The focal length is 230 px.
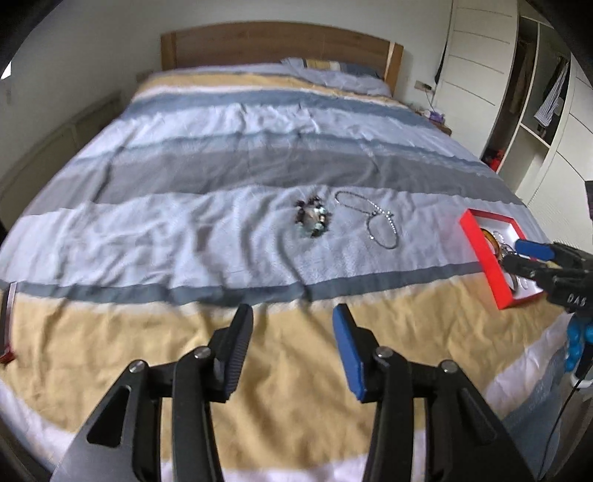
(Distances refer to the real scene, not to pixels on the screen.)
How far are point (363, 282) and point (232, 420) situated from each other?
8.15 inches

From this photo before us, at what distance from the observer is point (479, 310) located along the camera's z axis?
0.792 feet

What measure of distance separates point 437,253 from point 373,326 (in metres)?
0.185

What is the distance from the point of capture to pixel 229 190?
0.352 metres

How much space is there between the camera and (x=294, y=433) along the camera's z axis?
0.490 ft

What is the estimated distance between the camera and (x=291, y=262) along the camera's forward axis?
0.273 m

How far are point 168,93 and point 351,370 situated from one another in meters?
1.323

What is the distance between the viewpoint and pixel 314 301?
0.243m

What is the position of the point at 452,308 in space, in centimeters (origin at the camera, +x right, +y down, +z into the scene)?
(21.7, 7.9, 24.8)

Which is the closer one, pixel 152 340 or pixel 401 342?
pixel 152 340

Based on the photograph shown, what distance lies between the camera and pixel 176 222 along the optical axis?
0.958ft

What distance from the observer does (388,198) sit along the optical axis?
387mm

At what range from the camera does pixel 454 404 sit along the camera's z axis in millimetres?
45

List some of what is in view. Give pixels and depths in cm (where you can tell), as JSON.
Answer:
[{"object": "wooden headboard", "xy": [278, 40]}, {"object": "striped bedspread", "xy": [185, 229], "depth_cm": 28.3}, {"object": "silver chain necklace", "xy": [374, 218]}, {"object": "dark beaded bracelet", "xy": [312, 218]}, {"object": "wardrobe", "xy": [519, 93]}]

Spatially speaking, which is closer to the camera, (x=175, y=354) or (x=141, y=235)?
(x=175, y=354)

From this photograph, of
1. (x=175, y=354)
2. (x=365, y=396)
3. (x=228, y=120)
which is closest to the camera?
(x=365, y=396)

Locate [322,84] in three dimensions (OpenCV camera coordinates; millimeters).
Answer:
(186, -1042, 1150)

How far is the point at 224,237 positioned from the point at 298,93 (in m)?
0.989
